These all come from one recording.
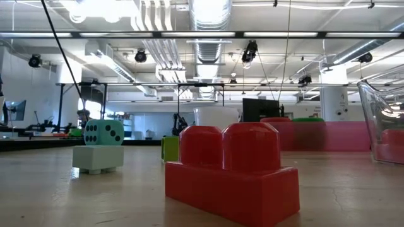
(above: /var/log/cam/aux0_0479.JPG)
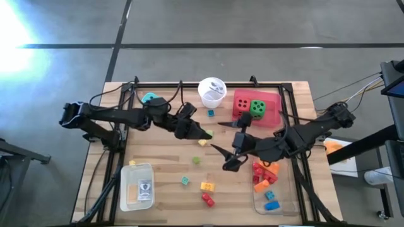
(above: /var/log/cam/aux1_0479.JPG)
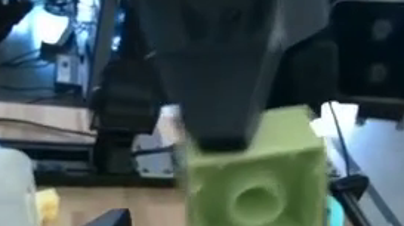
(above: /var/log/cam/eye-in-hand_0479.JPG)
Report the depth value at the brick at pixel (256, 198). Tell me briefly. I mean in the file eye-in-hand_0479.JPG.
Looks like 4.3 inches.
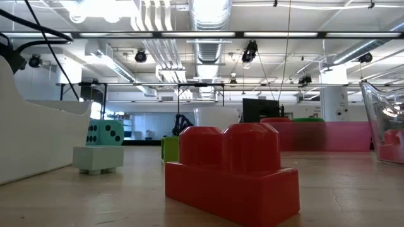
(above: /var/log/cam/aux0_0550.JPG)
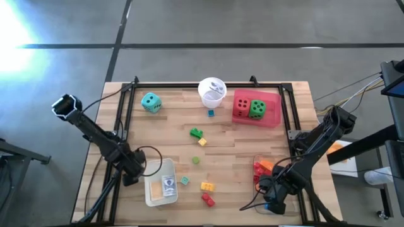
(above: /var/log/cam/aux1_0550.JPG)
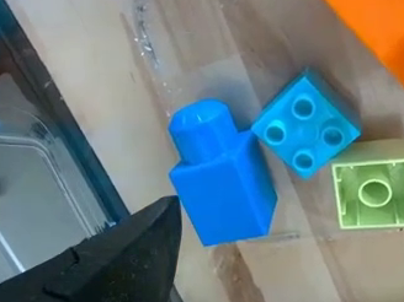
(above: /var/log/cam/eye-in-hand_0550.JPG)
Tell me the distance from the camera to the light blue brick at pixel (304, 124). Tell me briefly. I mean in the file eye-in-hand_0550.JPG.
It's roughly 6.1 inches from the lens.
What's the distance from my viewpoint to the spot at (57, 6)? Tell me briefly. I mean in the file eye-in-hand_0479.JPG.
Estimated at 98.1 inches.
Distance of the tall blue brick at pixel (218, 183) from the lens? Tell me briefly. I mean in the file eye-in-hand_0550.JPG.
It's roughly 6.6 inches from the lens.
